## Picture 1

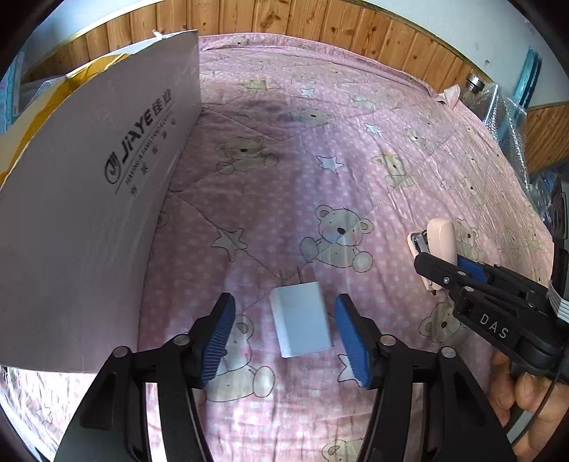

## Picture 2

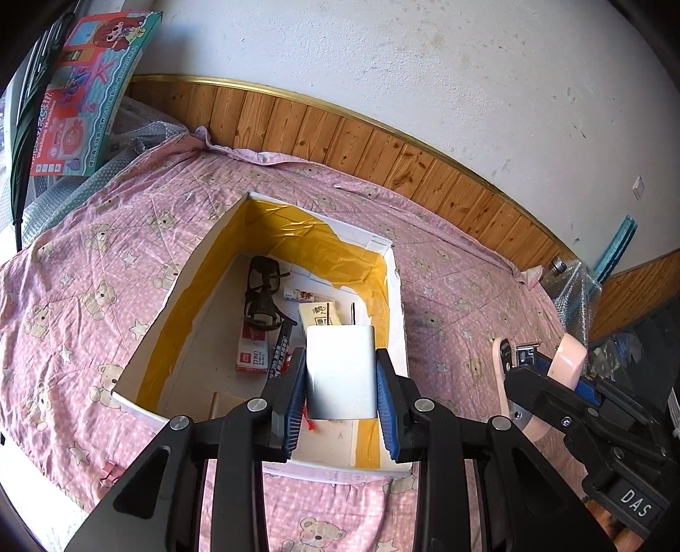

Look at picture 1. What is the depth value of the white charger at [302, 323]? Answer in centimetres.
about 12.0 centimetres
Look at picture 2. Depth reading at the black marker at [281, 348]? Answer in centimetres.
about 29.8 centimetres
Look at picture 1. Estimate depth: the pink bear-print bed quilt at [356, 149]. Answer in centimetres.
about 23.4 centimetres
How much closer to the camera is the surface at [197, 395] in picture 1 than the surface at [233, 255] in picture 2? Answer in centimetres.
27.4 centimetres
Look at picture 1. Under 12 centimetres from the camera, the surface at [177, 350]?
yes
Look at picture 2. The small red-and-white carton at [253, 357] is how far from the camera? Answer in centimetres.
about 28.8 centimetres
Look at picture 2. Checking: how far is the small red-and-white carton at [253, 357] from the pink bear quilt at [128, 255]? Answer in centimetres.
about 27.5 centimetres
